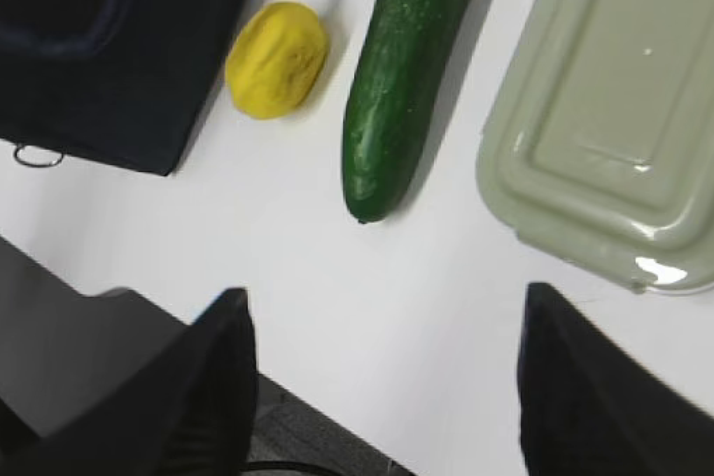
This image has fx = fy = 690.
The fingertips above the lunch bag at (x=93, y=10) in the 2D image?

No.

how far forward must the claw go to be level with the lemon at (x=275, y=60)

27.1cm.

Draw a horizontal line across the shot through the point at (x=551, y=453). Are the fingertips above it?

Yes.

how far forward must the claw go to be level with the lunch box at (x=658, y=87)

12.0cm.

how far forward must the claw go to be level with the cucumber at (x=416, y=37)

22.5cm.

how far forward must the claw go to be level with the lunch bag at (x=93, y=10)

24.5cm.

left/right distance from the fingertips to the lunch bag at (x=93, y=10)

Left: 13.5cm.

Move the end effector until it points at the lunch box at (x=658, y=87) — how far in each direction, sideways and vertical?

Right: 9.4cm; up: 0.9cm.

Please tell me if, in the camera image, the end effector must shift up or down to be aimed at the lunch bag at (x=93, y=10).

Up.

